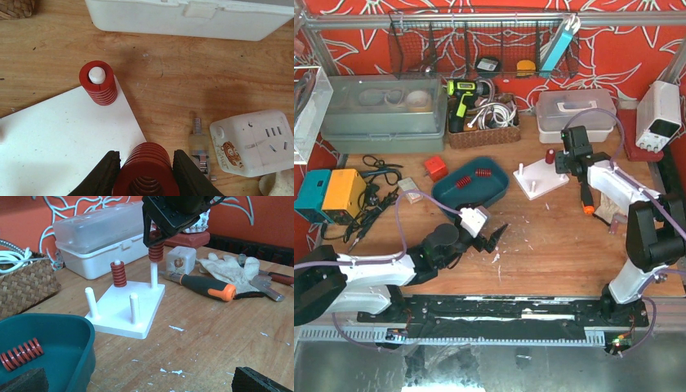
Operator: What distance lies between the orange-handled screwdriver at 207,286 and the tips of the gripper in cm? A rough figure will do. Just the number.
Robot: 34
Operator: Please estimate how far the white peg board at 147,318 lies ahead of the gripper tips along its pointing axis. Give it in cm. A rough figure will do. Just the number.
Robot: 23
